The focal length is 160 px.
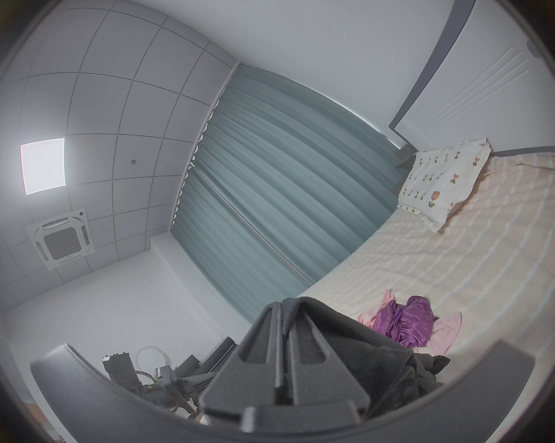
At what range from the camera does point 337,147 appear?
1.40m

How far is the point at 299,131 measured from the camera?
149.7cm

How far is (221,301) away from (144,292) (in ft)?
4.78

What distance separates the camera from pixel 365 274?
783 mm

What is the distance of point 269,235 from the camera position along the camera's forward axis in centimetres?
193.9

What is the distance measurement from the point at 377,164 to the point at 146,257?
4.08 m

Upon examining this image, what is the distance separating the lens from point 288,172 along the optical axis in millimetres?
1654

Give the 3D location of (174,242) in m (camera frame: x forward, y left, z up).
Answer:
(2.865, 2.136, -0.435)

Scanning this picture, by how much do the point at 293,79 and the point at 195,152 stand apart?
5.738 ft

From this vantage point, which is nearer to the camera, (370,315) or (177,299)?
(370,315)

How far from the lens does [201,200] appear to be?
2.33 metres

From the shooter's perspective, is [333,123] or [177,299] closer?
[333,123]

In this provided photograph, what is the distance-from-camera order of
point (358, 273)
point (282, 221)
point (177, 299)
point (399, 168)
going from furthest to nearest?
point (177, 299) → point (282, 221) → point (399, 168) → point (358, 273)

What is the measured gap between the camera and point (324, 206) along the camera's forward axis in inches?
62.41

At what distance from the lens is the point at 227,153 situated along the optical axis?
1.93 m

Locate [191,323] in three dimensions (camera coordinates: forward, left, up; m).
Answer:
(2.241, 1.527, -1.796)

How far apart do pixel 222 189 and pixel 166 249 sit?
1.83 meters

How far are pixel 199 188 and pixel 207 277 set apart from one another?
5.382 ft

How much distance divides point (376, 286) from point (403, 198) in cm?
64.7

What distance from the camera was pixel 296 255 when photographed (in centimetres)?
184.4

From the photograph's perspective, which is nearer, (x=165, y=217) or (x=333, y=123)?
(x=333, y=123)

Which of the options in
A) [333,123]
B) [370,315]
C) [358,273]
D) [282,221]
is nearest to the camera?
[370,315]

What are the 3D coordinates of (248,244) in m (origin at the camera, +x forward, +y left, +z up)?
(2.114, 0.403, -0.311)
